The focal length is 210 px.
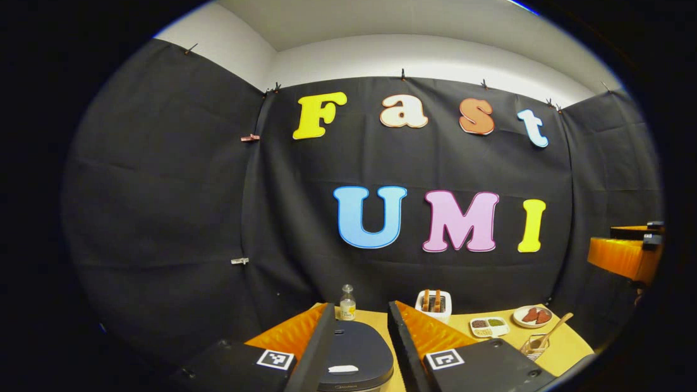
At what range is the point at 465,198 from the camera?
2.633 ft

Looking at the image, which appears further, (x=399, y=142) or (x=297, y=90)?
(x=297, y=90)

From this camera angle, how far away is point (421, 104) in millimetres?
926

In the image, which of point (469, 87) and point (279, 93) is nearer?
point (469, 87)

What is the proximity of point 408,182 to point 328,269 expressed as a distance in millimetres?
585

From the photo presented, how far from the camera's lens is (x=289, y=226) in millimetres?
967

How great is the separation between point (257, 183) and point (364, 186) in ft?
1.943

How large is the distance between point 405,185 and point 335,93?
0.748 m

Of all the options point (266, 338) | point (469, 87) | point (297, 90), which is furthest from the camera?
point (297, 90)

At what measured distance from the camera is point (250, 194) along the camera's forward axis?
40.27 inches

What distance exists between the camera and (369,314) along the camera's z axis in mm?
753

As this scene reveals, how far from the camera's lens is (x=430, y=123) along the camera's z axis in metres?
0.900

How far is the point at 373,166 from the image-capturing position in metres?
0.937

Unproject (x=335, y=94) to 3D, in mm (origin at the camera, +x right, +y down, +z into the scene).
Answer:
(-91, -681, 1064)

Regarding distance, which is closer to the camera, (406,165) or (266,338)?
(266,338)

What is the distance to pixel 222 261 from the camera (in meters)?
0.787

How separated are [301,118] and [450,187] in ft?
2.928

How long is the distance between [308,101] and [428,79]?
71.7cm

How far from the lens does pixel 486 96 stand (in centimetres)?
81.2

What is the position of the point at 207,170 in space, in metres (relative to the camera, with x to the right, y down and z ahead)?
(-0.663, -0.153, 0.783)

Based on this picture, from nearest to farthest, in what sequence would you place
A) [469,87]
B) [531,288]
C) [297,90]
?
1. [531,288]
2. [469,87]
3. [297,90]

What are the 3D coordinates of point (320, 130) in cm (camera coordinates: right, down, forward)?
(-15.3, -40.0, 103.9)

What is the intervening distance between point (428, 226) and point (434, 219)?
0.046m
